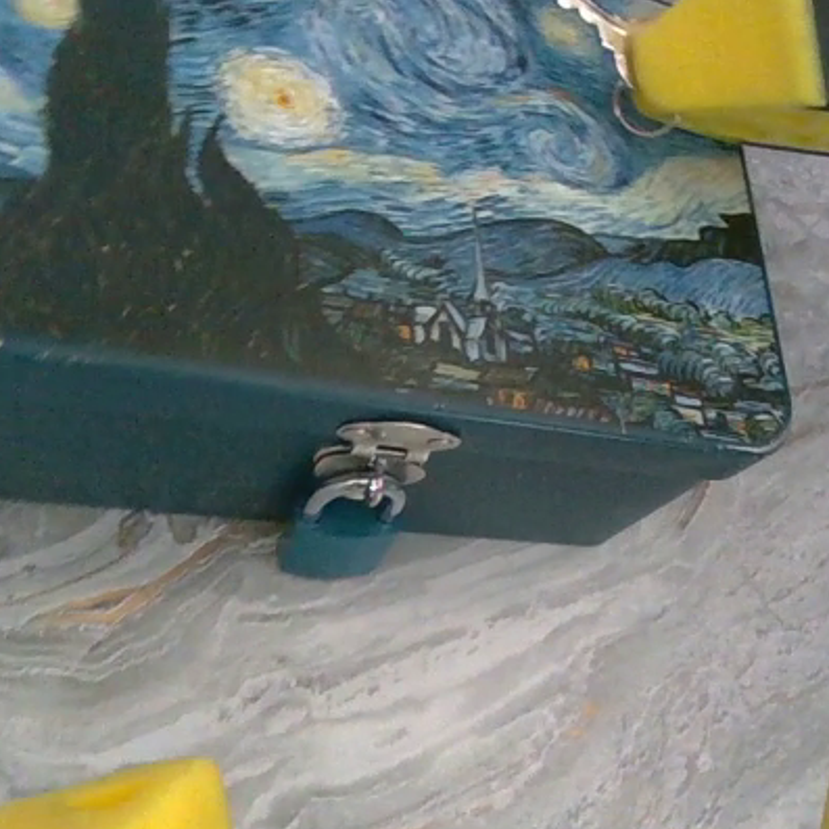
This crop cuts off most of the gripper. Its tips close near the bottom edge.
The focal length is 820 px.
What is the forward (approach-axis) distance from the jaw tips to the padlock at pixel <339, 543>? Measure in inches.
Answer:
Approx. 3.5 inches.
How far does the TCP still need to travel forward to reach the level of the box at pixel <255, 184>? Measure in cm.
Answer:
Roughly 8.5 centimetres.
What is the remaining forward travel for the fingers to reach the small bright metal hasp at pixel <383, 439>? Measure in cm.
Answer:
7.3 centimetres from the fingertips.
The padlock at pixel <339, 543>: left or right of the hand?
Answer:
The answer is left.
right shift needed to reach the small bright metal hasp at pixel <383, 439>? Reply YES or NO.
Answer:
NO
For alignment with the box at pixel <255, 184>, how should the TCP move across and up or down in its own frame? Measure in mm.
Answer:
It's 48 millimetres to the left and 60 millimetres up in the gripper's frame.
